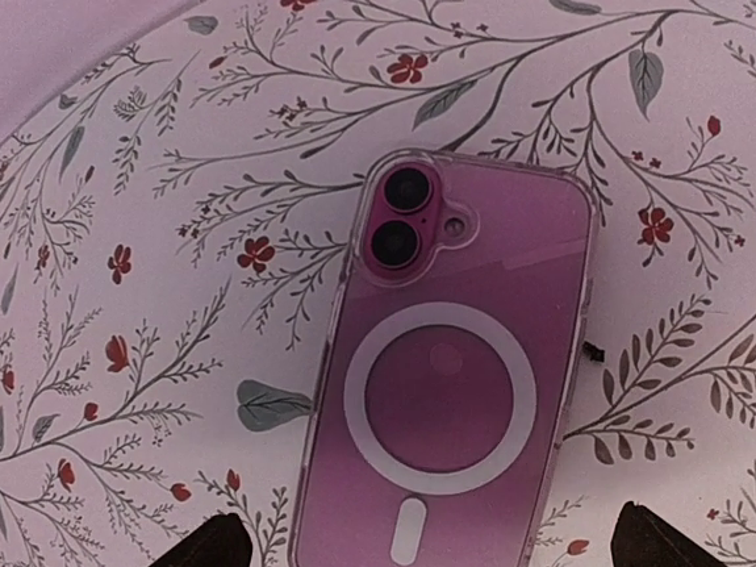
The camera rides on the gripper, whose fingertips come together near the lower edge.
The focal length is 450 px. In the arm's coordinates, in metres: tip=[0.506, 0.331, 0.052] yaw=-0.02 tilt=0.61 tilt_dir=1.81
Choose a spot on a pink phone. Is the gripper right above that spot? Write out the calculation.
Pink phone: at (451, 351)
Where the gripper would land: (446, 505)
Offset right in the picture ≈ 0.002 m
Offset up in the picture ≈ 0.046 m
Picture right, in the arm's axes = (cos(yaw), sin(yaw)) = (cos(-0.02), sin(-0.02)) = (1.000, -0.020)
Picture up, in the arm's axes = (-sin(yaw), cos(yaw)) = (0.020, 1.000)
Move = offset right × picture right + offset up × picture up = 0.002 × (1.000, -0.020) + 0.046 × (0.020, 1.000) = (0.003, 0.046) m
Target = tip + move = (0.506, 0.331) + (0.003, 0.046) = (0.509, 0.377) m
Distance to move = √(0.003² + 0.046²) = 0.046 m
Lined up (within 0.02 m)? 0.046 ≥ 0.02, so no
